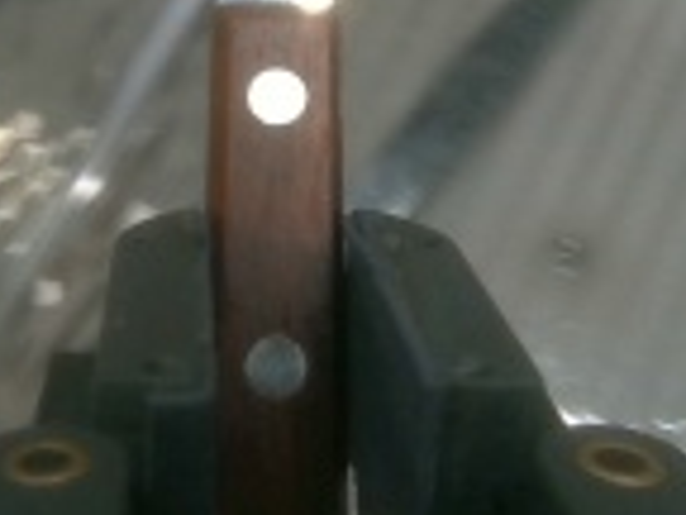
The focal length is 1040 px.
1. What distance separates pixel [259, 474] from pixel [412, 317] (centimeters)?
1.9cm.
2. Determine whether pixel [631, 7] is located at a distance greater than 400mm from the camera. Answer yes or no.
No.
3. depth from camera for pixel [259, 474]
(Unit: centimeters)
8.4cm.
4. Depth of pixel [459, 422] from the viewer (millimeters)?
71mm.
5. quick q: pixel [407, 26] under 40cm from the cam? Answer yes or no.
Yes.
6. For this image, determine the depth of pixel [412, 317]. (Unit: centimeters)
7.9cm.
